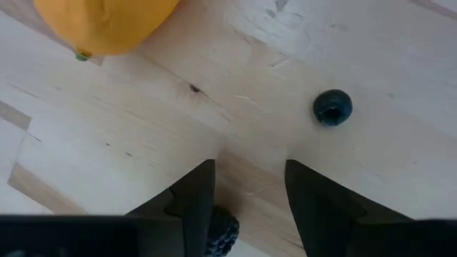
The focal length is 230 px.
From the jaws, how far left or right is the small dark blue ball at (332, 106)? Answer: The sideways correction needed to align the end effector with the small dark blue ball at (332, 106) is 3 centimetres right.
